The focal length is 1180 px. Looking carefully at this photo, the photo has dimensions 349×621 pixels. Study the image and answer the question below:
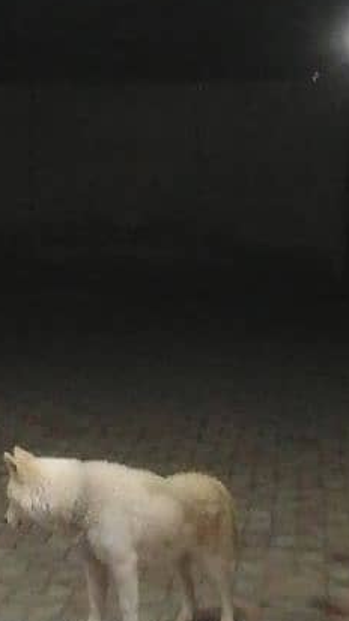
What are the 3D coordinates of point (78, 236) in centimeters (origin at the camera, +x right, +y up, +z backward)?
(-108, 83, -1333)

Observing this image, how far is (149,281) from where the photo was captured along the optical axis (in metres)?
12.4

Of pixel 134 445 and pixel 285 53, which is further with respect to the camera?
pixel 285 53

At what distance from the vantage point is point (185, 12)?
13884 mm

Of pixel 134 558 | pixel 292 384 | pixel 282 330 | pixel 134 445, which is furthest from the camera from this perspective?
pixel 282 330

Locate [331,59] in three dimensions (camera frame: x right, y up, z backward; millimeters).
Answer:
(1761, 2816, -13514)

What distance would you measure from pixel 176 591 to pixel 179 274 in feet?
28.8

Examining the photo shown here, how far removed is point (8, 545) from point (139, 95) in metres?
9.27

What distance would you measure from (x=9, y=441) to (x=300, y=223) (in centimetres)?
722

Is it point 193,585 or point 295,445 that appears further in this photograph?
point 295,445

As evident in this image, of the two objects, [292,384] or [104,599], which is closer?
[104,599]

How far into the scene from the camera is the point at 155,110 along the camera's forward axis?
13.2m

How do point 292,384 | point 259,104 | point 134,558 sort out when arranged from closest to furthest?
point 134,558, point 292,384, point 259,104

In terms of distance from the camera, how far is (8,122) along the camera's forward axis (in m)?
13.4

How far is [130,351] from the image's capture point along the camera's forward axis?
8.68 m

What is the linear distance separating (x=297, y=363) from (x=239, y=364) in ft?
1.36

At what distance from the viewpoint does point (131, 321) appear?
1000cm

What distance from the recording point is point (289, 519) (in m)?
4.93

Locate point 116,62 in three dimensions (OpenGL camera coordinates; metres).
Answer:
(-0.68, 2.90, -13.97)

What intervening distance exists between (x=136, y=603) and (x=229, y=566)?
0.32 meters

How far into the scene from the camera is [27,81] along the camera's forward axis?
44.5ft

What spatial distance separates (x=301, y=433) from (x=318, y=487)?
3.17ft

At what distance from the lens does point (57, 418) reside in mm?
6594
